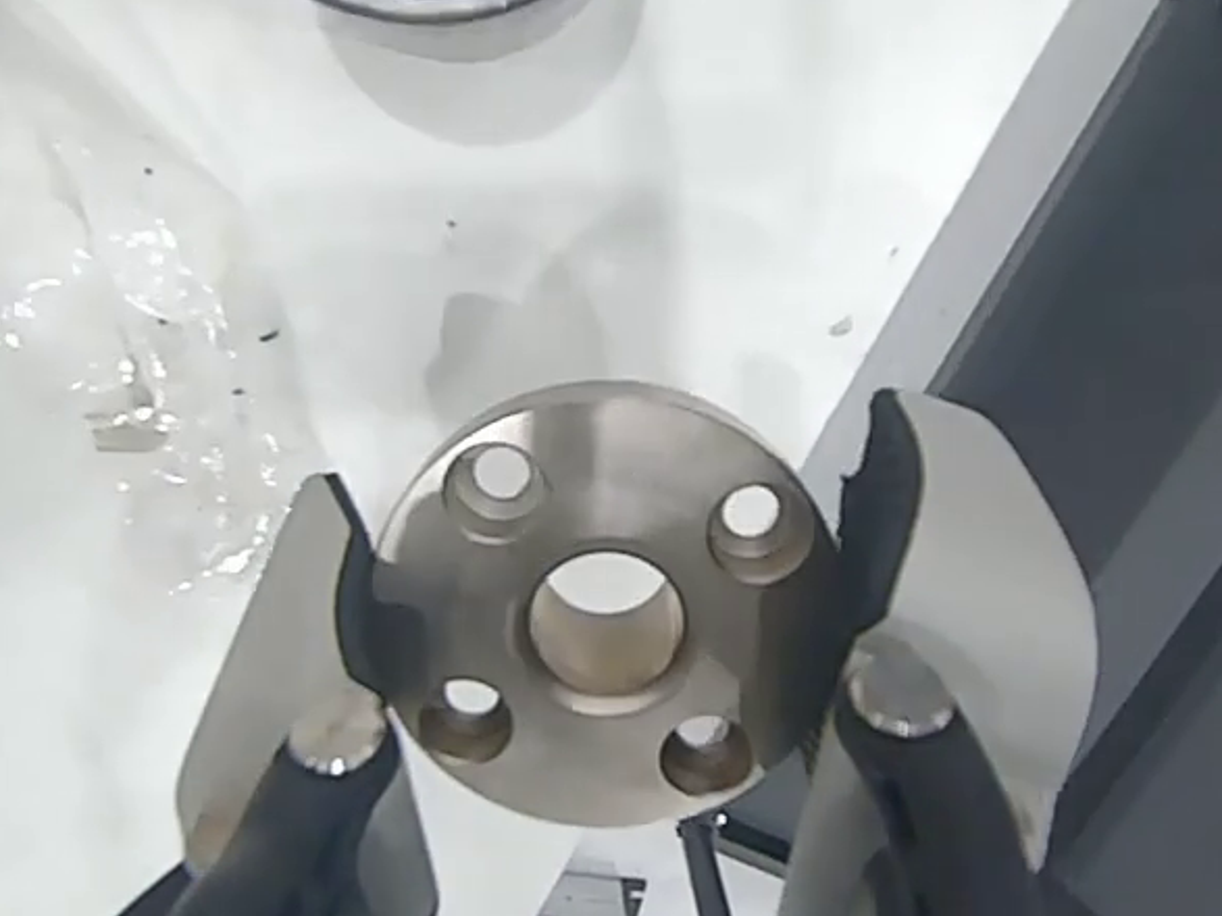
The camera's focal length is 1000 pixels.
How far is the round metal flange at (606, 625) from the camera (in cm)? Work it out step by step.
Real size ≈ 5.0 cm
Opposite edges: (606, 384), (606, 825)
Size in the image = 825 - 384 = 441 px
Distance from the camera = focal length · real size / size in the image = 1000 · 5.0 / 441 = 11.3 cm
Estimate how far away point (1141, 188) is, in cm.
76.0
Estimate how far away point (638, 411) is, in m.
0.107
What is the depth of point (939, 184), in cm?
16.8
